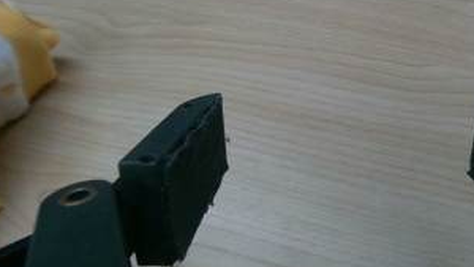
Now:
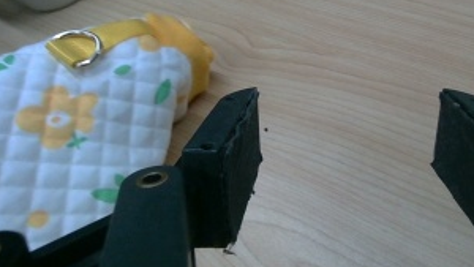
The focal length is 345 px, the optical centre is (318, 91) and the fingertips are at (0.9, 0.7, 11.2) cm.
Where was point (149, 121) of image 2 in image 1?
out of view
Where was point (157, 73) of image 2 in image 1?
out of view
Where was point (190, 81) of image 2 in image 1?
[16, 67]
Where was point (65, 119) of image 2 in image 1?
out of view
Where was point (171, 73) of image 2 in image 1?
out of view
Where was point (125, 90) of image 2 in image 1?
out of view
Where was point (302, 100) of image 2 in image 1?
[166, 73]
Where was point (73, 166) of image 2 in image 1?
out of view
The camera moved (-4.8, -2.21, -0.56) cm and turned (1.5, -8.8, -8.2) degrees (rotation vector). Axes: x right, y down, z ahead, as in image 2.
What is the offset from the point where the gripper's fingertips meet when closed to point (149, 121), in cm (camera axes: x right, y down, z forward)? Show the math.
Match in image 1: out of view, so can't triangulate
Depth ≈ 17.4 cm
Right of the camera = (x - centre x) × depth / focal length = (149 - 318) × 17.4 / 345 = -8.5 cm
Down from the camera = (y - centre y) × depth / focal length = (121 - 91) × 17.4 / 345 = 1.5 cm
Offset = (right, down, depth) - fingertips = (-8.5, 1.5, 17.4) - (0.9, 0.7, 11.2) = (-9.4, 0.8, 6.2) cm
Between the fingers? no
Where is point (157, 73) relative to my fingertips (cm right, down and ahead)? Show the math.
Match in image 1: out of view, so can't triangulate
Depth ≈ 18.0 cm
Right of the camera = (x - centre x) × depth / focal length = (157 - 318) × 18.0 / 345 = -8.4 cm
Down from the camera = (y - centre y) × depth / focal length = (73 - 91) × 18.0 / 345 = -0.9 cm
Offset = (right, down, depth) - fingertips = (-8.4, -0.9, 18.0) - (0.9, 0.7, 11.2) = (-9.3, -1.6, 6.8) cm
Between the fingers? no
